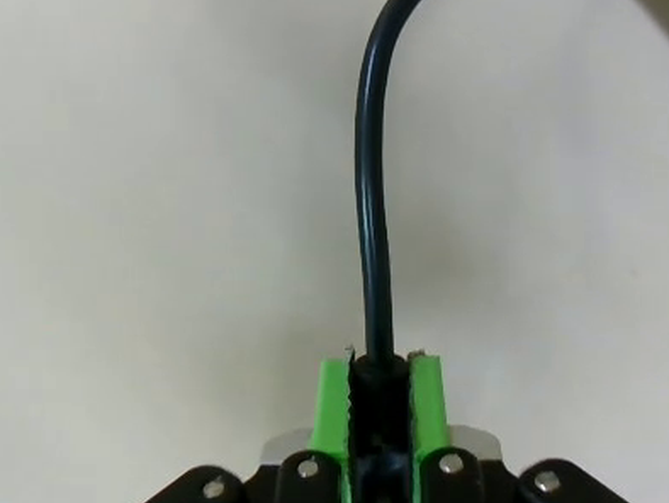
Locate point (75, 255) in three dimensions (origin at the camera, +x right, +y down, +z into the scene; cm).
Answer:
(-9.4, 0.2, 21.0)

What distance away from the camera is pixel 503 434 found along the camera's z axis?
21.4 cm

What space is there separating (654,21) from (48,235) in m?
0.226

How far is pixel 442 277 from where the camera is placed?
202 mm

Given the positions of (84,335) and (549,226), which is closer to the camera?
(549,226)

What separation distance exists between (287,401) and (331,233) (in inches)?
2.51

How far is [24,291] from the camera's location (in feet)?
0.705

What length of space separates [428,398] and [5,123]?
0.177 m

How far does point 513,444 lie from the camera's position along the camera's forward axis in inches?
8.47

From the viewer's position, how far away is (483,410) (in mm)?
213

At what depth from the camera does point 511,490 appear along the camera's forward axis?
0.101 m

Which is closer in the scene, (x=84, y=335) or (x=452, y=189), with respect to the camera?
(x=452, y=189)

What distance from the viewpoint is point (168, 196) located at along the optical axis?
203 mm

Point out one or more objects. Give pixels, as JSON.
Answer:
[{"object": "cable", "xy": [371, 143]}]

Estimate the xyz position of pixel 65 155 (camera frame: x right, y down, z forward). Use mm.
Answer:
(-95, -33, 202)

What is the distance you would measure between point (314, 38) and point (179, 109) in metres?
0.050

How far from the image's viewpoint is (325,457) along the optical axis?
10.7 cm
